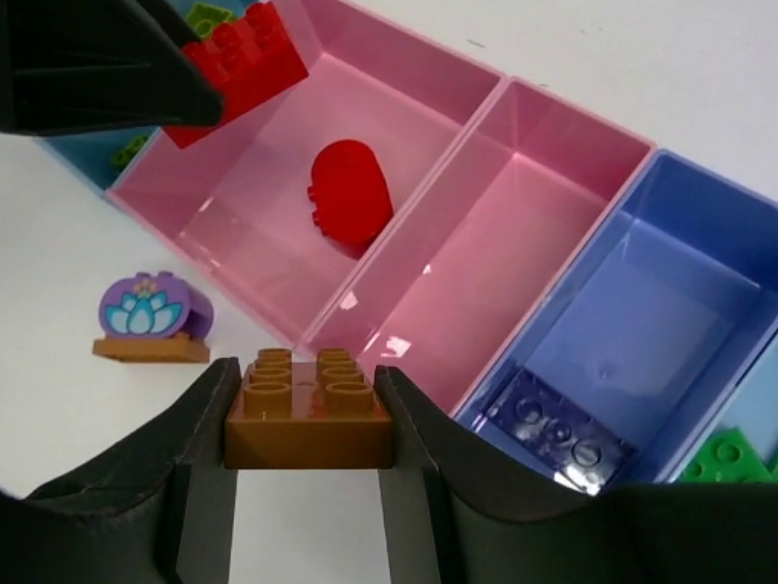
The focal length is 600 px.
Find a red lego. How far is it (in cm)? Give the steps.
Pixel: (251, 63)
Opposite edges: (203, 41), (245, 112)
Span in the image = sqrt((245 - 203)^2 + (112 - 41)^2) = 82 px
Actual span ≈ 3.2 cm
Depth = focal length * actual span / span in the image = 600 * 3.2 / 82 = 23.4 cm
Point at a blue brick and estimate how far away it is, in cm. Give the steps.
Pixel: (567, 439)
Opposite edges: (538, 459), (578, 407)
Span in the image = sqrt((578 - 538)^2 + (459 - 407)^2) = 66 px
Actual span ≈ 3.2 cm
Depth = focal length * actual span / span in the image = 600 * 3.2 / 66 = 29.1 cm
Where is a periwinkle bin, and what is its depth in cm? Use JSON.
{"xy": [618, 376], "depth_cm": 29.5}
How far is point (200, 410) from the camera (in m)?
0.108
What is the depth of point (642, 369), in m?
0.293
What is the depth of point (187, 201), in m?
0.386
